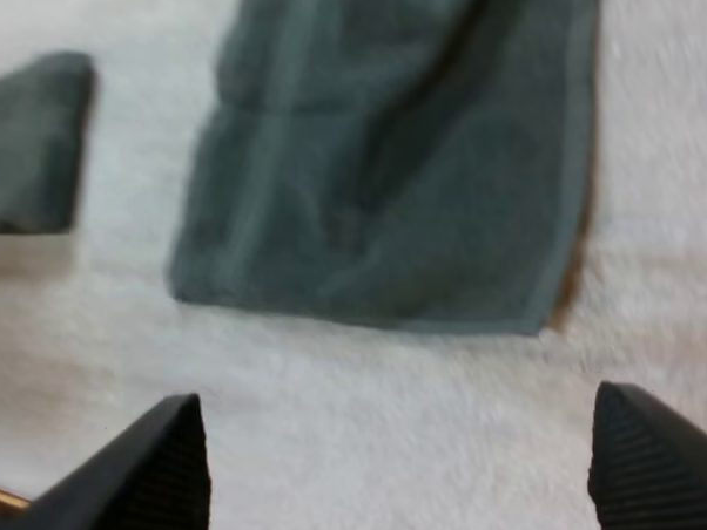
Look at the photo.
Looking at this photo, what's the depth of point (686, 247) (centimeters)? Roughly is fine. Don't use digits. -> Thirty-four centimetres
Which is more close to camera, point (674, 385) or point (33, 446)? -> Point (674, 385)
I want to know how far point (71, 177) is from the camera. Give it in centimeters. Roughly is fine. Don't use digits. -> Fifty-seven centimetres
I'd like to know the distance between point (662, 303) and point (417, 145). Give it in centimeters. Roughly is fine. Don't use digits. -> Sixteen centimetres
